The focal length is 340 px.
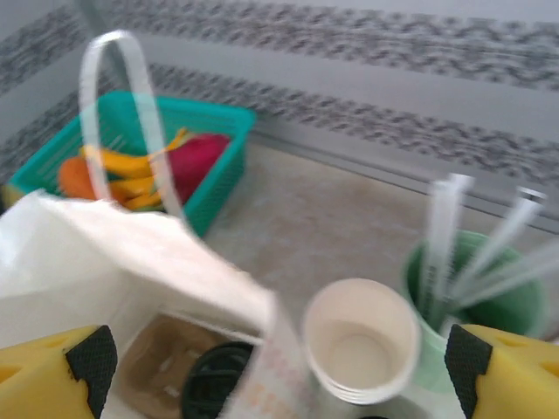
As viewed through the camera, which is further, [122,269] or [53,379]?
[122,269]

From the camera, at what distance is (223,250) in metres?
0.525

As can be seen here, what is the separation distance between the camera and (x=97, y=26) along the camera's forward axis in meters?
0.695

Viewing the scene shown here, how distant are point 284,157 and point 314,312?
1.246 feet

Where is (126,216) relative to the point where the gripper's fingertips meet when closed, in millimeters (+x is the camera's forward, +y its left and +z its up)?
(140, 105, 33)

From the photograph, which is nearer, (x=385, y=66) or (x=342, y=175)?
(x=385, y=66)

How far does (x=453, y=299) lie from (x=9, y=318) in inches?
14.71

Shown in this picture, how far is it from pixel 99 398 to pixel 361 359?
12.18 inches

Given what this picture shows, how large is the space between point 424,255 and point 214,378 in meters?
0.215

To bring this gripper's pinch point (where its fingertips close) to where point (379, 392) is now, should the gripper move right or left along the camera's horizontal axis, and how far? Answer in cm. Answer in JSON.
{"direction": "right", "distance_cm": 7.2}

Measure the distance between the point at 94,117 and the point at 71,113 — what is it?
4.79 inches

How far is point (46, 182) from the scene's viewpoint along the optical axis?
59.6cm

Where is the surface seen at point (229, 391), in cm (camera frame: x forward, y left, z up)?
(28.5, 4.2, -14.9)

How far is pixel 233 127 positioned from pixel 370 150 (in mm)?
232

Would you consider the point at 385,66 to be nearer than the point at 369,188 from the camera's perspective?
Yes

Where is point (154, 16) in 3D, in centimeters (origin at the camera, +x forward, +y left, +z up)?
(60.8, 22.5, 35.3)

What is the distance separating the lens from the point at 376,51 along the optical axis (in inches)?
17.31

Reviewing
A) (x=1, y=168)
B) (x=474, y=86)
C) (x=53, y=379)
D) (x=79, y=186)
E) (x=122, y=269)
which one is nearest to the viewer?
(x=53, y=379)

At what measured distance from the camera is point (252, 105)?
0.648 m

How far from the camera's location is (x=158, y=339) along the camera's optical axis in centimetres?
41.3

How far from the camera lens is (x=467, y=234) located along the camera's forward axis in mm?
301

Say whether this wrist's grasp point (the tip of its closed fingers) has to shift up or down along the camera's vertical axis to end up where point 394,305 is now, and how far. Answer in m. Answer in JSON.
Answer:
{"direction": "down", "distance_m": 0.040}

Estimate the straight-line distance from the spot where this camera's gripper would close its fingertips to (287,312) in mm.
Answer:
367

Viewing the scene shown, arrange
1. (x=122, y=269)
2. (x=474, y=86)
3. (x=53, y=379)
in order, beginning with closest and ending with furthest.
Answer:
(x=53, y=379) → (x=122, y=269) → (x=474, y=86)

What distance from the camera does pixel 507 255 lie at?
0.930 feet

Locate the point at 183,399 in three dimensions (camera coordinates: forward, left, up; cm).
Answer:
(28.3, 8.0, -15.5)

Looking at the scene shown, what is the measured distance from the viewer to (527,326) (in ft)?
0.839
